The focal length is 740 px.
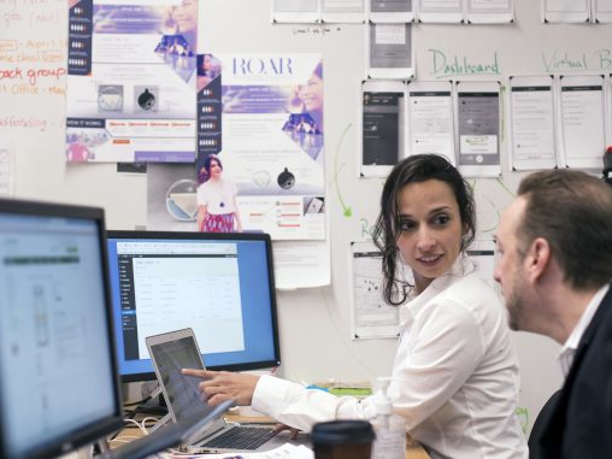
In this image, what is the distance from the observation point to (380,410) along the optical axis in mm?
1267

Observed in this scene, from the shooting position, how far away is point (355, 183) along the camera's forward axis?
231 centimetres

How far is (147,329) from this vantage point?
6.60 feet

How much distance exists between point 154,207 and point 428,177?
91 cm

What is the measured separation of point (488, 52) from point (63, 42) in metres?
1.33

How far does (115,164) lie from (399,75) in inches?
36.4

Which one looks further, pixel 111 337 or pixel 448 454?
pixel 448 454

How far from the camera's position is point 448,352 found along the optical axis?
1.55 metres

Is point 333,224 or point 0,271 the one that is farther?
point 333,224

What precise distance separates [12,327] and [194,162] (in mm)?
1459

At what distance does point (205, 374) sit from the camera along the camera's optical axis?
1.68m

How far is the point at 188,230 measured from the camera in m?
2.29

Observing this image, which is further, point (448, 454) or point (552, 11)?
point (552, 11)

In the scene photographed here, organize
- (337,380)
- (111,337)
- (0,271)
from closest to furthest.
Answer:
1. (0,271)
2. (111,337)
3. (337,380)

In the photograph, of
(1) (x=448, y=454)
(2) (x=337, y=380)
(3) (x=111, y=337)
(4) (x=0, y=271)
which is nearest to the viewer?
(4) (x=0, y=271)

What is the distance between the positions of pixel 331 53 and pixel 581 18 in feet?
2.65

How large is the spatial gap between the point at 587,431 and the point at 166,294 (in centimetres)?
129

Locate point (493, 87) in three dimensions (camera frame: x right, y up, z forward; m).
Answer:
(0.59, 0.45, 2.33)

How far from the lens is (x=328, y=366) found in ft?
7.48

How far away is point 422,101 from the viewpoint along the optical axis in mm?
2326

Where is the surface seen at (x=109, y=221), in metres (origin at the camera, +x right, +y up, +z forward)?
(-0.60, 0.03, 2.28)

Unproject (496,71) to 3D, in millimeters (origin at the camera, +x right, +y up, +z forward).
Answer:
(608, 503, 2341)

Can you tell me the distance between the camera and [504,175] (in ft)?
7.61
